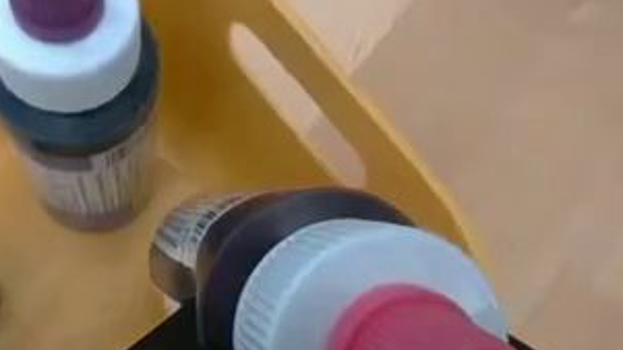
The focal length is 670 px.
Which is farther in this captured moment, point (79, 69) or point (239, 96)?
point (239, 96)

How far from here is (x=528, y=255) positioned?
0.770 ft

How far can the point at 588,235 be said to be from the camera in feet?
0.800

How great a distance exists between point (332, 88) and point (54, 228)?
0.098 m

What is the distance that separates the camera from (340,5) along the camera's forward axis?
24.3 centimetres

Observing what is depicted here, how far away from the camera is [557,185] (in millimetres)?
246

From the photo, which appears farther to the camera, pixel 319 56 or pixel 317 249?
pixel 319 56

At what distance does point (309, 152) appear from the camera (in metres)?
0.162

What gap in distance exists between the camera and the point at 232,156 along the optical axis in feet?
0.624

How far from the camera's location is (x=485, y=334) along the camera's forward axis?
66 millimetres

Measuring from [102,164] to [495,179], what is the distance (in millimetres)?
148

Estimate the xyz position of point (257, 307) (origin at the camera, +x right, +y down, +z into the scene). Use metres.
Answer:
(-0.006, 0.015, 0.077)

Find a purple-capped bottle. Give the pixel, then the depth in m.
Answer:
(67, 56), 0.108 m

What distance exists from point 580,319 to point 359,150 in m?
0.129

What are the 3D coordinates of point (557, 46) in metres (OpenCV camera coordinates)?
(0.091, -0.048, 0.264)

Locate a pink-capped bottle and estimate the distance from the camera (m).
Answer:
[365, 336], 0.070 m

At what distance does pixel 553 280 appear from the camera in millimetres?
235

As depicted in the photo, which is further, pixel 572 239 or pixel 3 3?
pixel 572 239

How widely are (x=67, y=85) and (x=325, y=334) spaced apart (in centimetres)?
6.6
